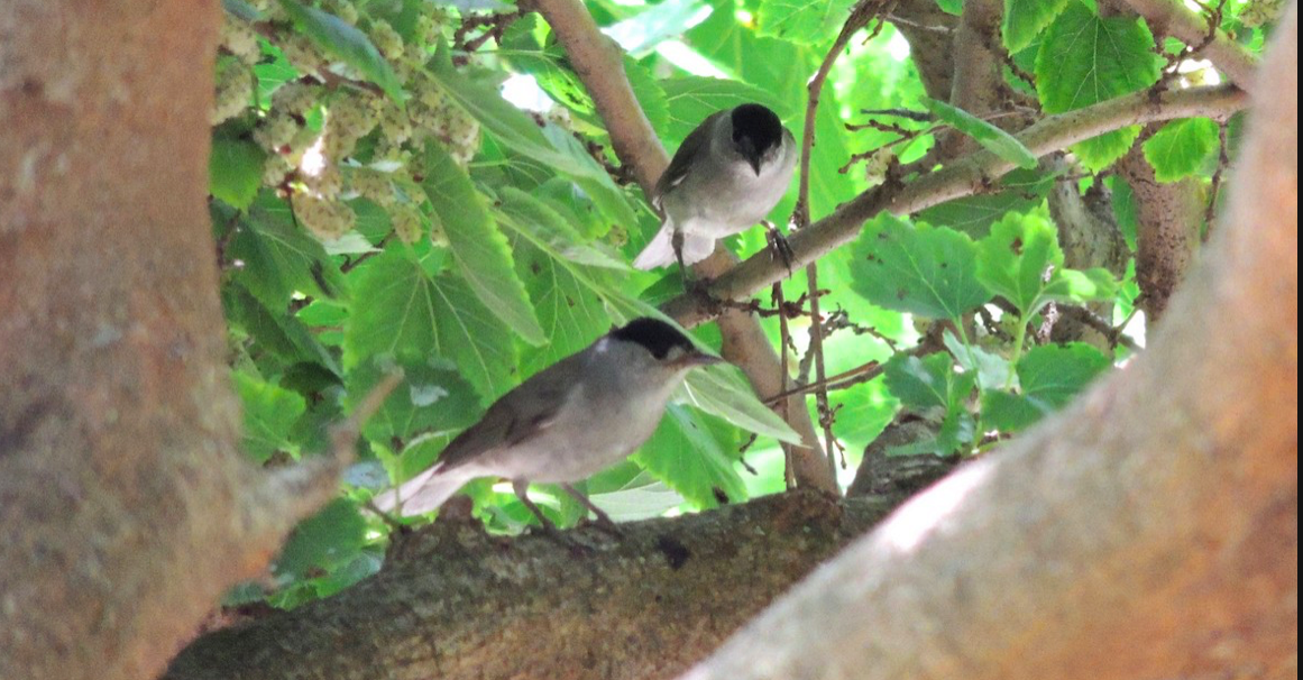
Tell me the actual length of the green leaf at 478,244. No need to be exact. ~75 millimetres.
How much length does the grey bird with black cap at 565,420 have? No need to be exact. ~142 millimetres.
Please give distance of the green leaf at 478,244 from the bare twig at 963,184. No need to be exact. ~245 millimetres.
